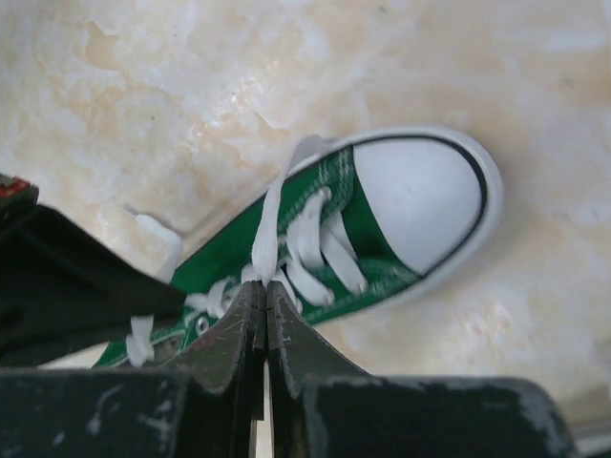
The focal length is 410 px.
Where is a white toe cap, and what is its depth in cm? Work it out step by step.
Pixel: (417, 176)
Edges: (401, 138), (449, 252)
Size in the image = √((449 - 401)² + (252 - 138)²) = 124 px
True size ≈ 5.9 cm
Depth = focal length · true size / size in the image = 410 · 5.9 / 124 = 19.5 cm
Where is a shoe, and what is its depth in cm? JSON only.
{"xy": [389, 193], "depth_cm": 19.7}
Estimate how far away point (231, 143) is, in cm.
27.1
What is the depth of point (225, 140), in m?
0.272
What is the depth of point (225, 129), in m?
0.271
